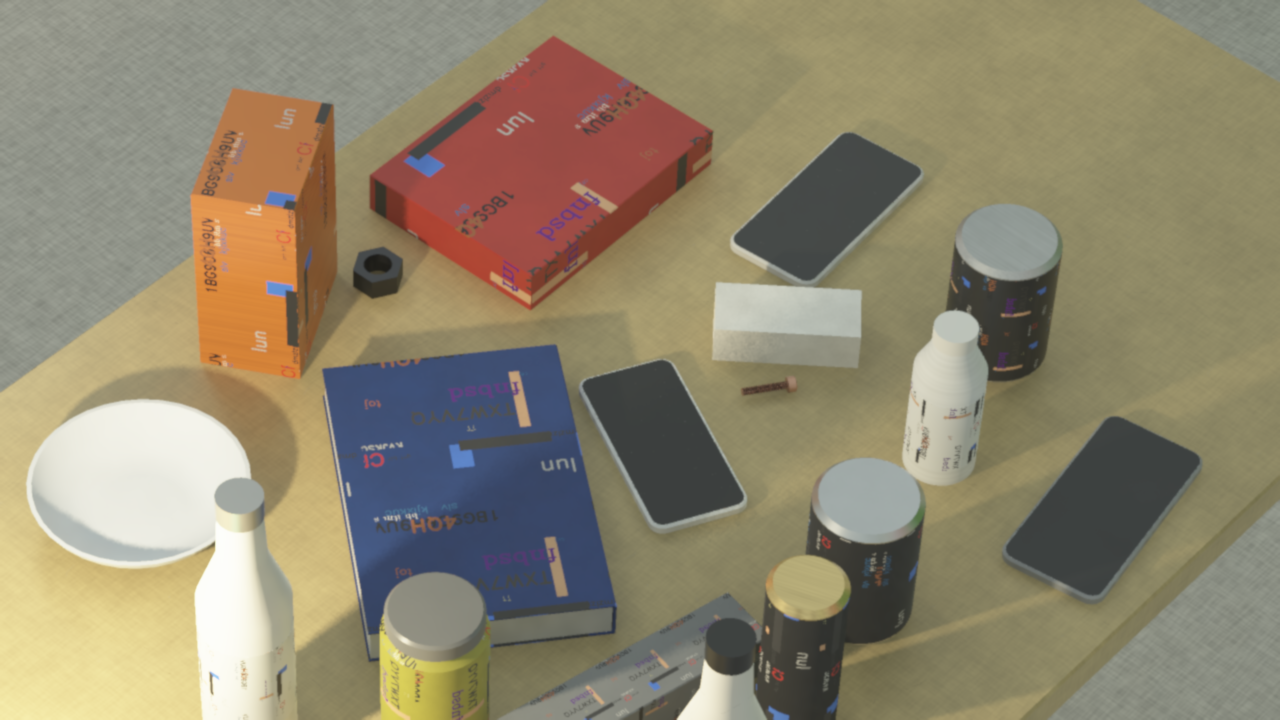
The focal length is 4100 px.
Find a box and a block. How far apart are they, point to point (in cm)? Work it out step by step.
Box: pixel (265, 232), depth ≈ 274.8 cm
Block: pixel (787, 325), depth ≈ 285.8 cm
Offset in the image plane ≈ 35.9 cm
Depth offset = 285.8 - 274.8 = 11.0 cm
Total distance = √(offset in the image plane² + depth offset²) = √(35.9² + 11.0²) = 37.5 cm
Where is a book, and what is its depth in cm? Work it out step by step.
Position in the image: (470, 489)
Opposite edges: (344, 522), (587, 480)
Size in pixels = √((587 - 344)² + (522 - 480)²) = 247 px
Physical size ≈ 16.6 cm
Distance from the camera = focal length × physical size / size in pixels = 4100 × 16.6 / 247 = 275.5 cm
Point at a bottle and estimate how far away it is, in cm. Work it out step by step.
Position in the image: (946, 402)
Opposite edges: (910, 392), (983, 403)
Size in pixels = √((983 - 910)² + (403 - 392)²) = 74 px
Physical size ≈ 5.0 cm
Distance from the camera = focal length × physical size / size in pixels = 4100 × 5.0 / 74 = 277.0 cm
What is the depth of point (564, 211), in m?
2.92
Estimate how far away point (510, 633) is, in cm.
268.4
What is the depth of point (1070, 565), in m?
2.75
